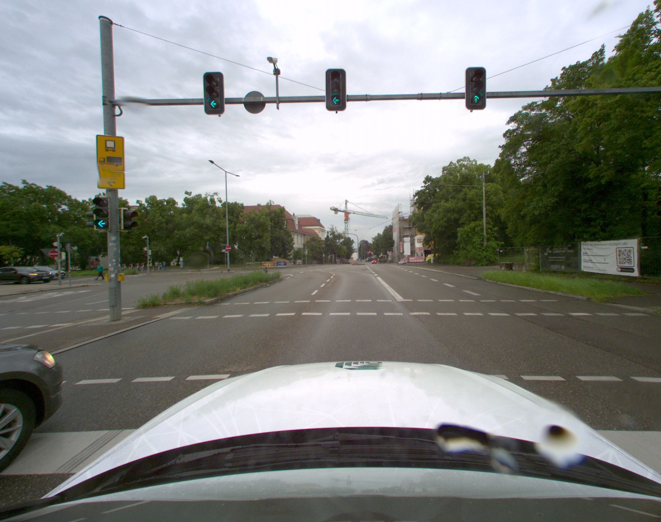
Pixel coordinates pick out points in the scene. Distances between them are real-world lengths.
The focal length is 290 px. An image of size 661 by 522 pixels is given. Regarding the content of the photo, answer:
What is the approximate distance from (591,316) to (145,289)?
2030 centimetres

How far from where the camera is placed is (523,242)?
19025 millimetres

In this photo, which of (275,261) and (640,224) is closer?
(640,224)

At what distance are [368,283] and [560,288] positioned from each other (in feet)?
27.9

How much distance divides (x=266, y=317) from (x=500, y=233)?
4029 cm

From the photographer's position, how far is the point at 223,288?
11707 mm

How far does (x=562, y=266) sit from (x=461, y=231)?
54.0 ft

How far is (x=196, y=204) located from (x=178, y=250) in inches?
496

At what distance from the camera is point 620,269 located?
1305 cm

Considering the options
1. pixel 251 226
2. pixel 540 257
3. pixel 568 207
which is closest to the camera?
pixel 568 207

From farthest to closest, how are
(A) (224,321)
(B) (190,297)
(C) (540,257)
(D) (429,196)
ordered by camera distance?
1. (D) (429,196)
2. (C) (540,257)
3. (B) (190,297)
4. (A) (224,321)

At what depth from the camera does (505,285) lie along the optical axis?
13838mm

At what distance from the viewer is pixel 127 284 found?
75.8 feet

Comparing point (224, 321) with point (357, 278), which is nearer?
point (224, 321)

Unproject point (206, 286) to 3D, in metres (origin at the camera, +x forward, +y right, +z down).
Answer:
(11.56, -4.71, 0.96)

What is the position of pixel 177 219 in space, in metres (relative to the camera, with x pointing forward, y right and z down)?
(55.94, -28.15, -7.70)

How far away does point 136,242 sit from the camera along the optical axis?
58.6 meters

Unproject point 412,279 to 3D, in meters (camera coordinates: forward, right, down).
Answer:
(18.01, 5.32, 1.14)

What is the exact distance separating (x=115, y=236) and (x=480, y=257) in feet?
185

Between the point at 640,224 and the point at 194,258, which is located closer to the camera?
the point at 640,224

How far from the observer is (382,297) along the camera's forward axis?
405 inches

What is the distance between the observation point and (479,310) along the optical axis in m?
7.50

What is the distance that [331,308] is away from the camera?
821 cm
